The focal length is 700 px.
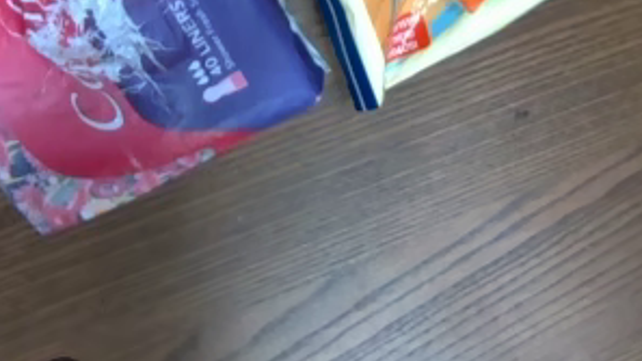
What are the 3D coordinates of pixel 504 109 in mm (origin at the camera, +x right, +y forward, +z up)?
(91, 339, 35)

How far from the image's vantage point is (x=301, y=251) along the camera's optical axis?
351 mm

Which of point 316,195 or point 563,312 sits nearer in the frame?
point 316,195

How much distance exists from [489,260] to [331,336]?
0.090 m

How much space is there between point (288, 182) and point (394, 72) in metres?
0.073

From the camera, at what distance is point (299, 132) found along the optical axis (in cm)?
33.4

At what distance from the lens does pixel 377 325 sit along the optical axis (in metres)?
0.367

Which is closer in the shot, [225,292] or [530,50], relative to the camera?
[530,50]

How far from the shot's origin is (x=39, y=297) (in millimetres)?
347

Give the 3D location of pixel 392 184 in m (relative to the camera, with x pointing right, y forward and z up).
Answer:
(0.036, 0.345, -0.002)

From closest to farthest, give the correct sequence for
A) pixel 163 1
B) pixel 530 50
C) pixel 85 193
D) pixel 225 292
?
1. pixel 163 1
2. pixel 85 193
3. pixel 530 50
4. pixel 225 292

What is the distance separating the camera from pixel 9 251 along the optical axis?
1.113 feet

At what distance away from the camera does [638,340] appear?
0.386 metres

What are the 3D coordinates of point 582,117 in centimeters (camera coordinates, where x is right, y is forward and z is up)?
(13.4, 34.3, 3.2)

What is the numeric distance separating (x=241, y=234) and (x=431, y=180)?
0.095 meters

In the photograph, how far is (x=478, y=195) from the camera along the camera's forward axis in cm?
35.1

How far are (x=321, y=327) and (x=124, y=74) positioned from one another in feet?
0.546

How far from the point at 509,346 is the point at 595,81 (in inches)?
5.98

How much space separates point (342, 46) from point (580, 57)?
122 mm

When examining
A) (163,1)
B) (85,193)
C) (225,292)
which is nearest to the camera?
(163,1)

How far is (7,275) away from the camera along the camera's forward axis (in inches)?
13.47

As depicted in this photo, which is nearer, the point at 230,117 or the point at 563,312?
the point at 230,117

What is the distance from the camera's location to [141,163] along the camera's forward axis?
275mm
